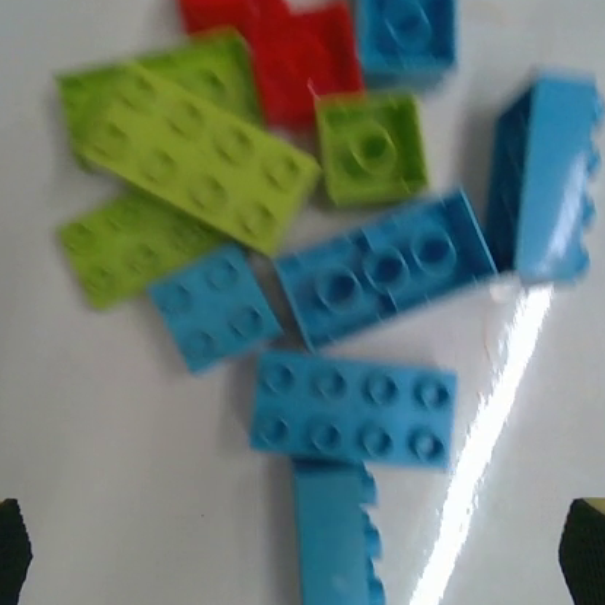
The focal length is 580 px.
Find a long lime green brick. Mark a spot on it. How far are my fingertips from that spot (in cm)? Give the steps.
Where the fingertips would meet: at (290, 528), depth ≈ 9.4 cm
Long lime green brick: at (161, 137), depth ≈ 16.6 cm
Ahead = object depth - fingertip depth = 16.6 - 9.4 = 7.2 cm
Right of the fingertips ≈ -3.6 cm
Down from the fingertips ≈ -8.6 cm
Total distance = sqrt(ahead^2 + right^2 + down^2) = sqrt(7.2^2 + (-3.6)^2 + (-8.6)^2) = 11.8 cm
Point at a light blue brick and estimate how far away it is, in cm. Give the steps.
Location: (216, 312)
Opposite edges: (192, 266), (237, 354)
Apparent span = sqrt((237 - 192)^2 + (354 - 266)^2) = 99 px
Real span ≈ 3.1 cm
Distance = focal length * real span / apparent span = 580 * 3.1 / 99 = 18.2 cm
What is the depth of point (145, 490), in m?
0.20
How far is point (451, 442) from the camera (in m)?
0.18
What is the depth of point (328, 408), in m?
0.18
